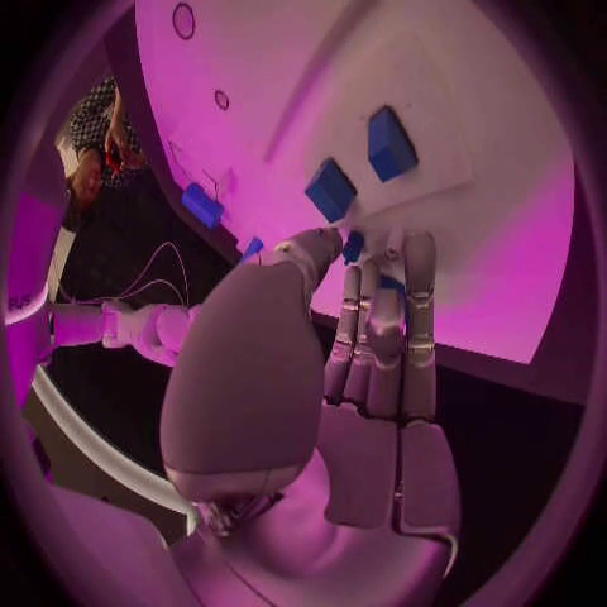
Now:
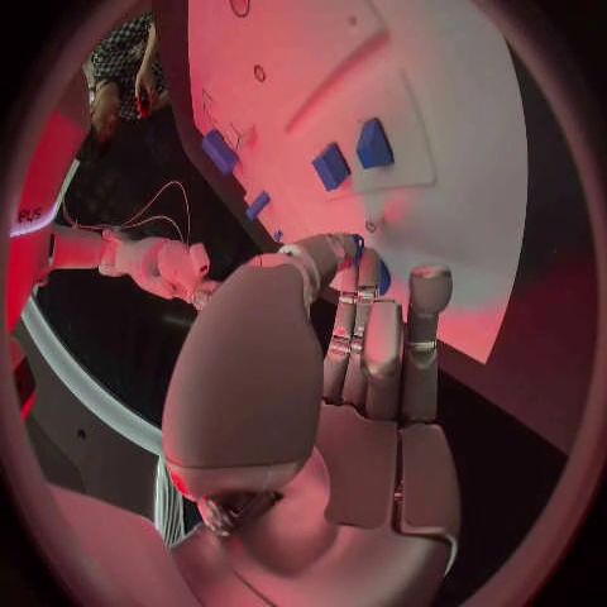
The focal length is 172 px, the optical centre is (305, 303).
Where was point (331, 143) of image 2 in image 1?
[326, 160]
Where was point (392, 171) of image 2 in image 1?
[417, 176]
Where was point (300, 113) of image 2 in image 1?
[280, 132]
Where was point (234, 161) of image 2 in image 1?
[219, 210]
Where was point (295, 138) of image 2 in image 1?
[279, 167]
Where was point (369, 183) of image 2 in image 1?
[386, 200]
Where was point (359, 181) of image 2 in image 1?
[372, 200]
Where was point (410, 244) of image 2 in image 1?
[441, 263]
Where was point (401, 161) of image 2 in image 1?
[427, 159]
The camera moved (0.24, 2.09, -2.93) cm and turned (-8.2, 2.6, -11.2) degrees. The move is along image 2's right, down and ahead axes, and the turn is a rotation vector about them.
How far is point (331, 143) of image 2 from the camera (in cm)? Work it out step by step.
In image 1: (326, 160)
Lens distortion: too large to triangulate
Depth ≈ 10.1 cm
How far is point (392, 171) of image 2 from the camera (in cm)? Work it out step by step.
In image 1: (417, 176)
Lens distortion: too large to triangulate
Depth ≈ 8.3 cm
